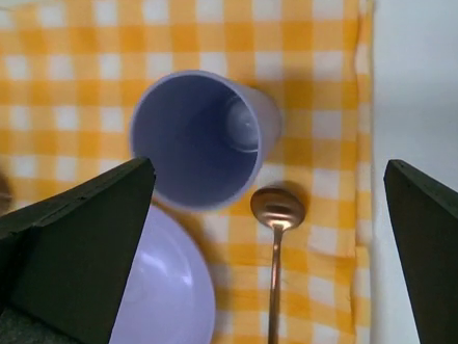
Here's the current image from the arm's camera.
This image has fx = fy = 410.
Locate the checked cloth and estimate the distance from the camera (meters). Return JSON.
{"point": [46, 46], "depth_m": 0.398}

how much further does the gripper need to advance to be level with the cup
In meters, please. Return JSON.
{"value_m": 0.118}

